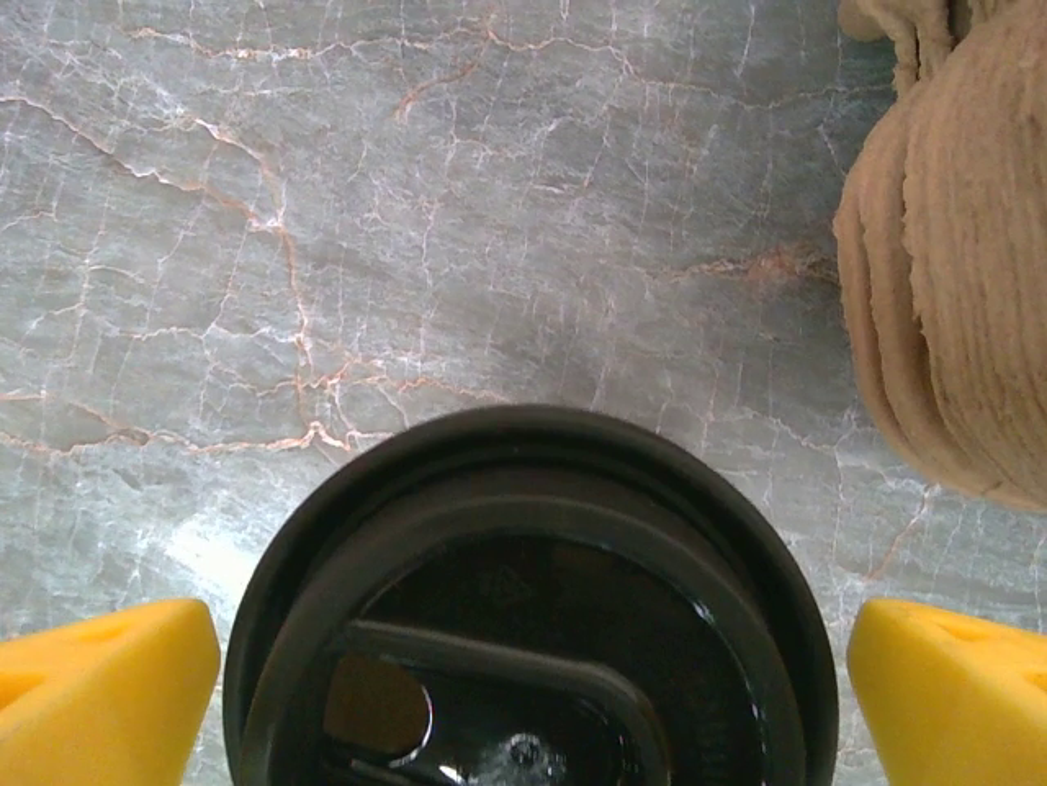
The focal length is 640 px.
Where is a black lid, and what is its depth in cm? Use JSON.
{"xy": [594, 618], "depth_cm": 8.1}
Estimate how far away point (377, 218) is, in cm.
19.9
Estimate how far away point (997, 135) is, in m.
0.100
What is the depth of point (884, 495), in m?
0.198
